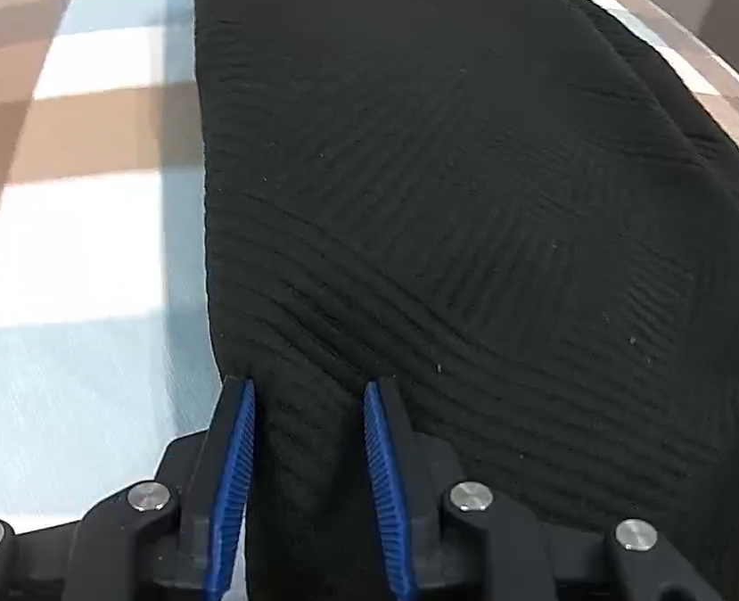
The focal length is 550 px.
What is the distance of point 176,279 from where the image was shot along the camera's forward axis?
18.0 cm

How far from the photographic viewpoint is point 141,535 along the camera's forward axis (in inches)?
2.66

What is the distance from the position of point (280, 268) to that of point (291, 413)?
0.125 ft

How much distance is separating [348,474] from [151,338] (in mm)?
86

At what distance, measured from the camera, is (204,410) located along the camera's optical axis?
155 mm

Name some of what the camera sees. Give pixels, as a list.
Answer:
- black ribbed knit garment (458, 153)

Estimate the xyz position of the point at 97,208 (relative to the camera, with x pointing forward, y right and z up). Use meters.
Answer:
(0.192, -0.106, 0.035)

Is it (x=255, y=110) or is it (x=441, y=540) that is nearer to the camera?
(x=441, y=540)

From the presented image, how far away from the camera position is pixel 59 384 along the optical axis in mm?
148

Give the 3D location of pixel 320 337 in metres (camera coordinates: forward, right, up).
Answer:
(0.130, -0.012, -0.009)

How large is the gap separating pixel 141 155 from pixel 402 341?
151 millimetres

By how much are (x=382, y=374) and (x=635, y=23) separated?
0.477 m

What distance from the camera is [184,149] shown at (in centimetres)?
22.0

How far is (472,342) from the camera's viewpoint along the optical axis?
137 millimetres

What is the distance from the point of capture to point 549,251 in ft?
0.531

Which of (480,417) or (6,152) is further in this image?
(6,152)

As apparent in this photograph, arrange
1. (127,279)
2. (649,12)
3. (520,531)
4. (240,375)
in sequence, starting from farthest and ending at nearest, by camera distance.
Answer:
(649,12) → (127,279) → (240,375) → (520,531)

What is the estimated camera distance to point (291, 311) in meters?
0.132
